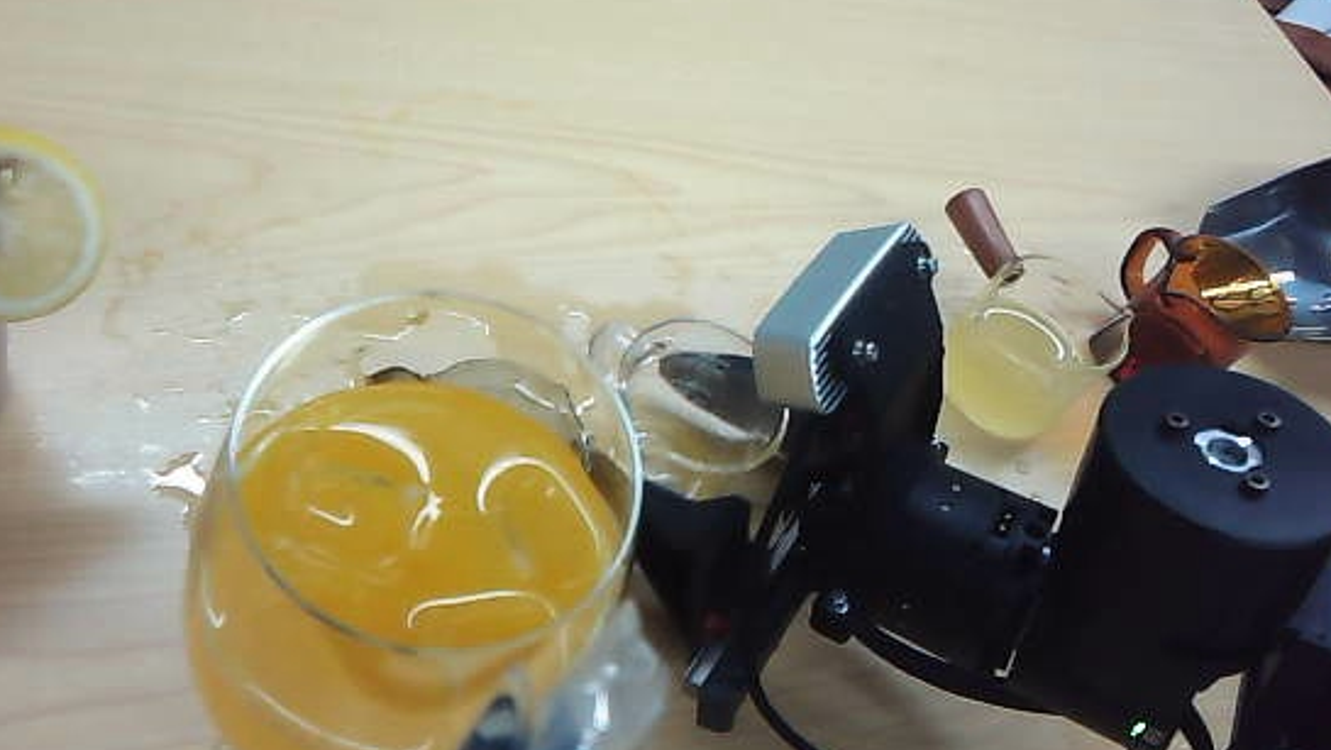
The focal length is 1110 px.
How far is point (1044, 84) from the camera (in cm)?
65.8
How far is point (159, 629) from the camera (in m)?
0.34
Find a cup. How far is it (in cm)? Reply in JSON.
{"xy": [1039, 338], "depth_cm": 48.0}
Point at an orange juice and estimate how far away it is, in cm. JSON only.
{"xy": [409, 526], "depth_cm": 20.1}
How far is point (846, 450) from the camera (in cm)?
31.8
